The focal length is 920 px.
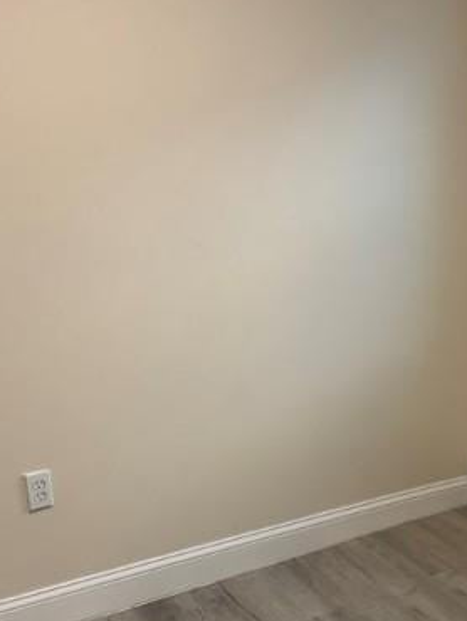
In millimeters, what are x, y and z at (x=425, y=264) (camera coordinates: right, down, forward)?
(687, -163, 3259)

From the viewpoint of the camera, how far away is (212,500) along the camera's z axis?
301 centimetres

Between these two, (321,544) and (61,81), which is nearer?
(61,81)

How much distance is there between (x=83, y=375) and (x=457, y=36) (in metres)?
1.72

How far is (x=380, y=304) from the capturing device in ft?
10.5

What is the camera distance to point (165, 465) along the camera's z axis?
2.93 metres

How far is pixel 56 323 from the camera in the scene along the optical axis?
2.72m

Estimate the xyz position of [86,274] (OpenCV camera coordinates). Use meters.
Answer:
(-0.43, -0.10, 2.73)

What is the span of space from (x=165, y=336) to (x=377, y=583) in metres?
1.05

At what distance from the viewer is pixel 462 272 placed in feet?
11.0

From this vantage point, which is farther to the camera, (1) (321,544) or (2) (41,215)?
(1) (321,544)

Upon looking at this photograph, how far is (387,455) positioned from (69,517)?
45.9 inches

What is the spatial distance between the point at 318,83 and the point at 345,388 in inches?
40.3

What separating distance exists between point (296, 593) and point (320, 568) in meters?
0.18

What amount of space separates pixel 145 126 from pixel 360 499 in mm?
1499

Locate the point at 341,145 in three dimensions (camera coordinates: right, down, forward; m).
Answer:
(0.36, -0.54, 3.04)

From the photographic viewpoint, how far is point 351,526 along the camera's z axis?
3.23 meters

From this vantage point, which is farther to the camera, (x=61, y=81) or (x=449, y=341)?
(x=449, y=341)

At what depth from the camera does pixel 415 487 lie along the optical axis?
3.37 m

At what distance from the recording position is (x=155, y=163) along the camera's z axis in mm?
2773

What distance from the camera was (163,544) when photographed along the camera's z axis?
2.95 meters
